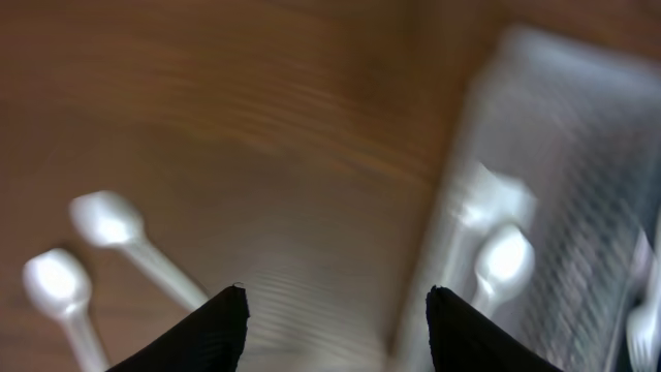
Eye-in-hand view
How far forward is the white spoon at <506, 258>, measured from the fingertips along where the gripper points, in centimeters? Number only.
19.4
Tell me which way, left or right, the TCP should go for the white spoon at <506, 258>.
right
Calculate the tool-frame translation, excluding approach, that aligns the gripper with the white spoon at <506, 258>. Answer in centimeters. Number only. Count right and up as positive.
[17.1, -13.7]
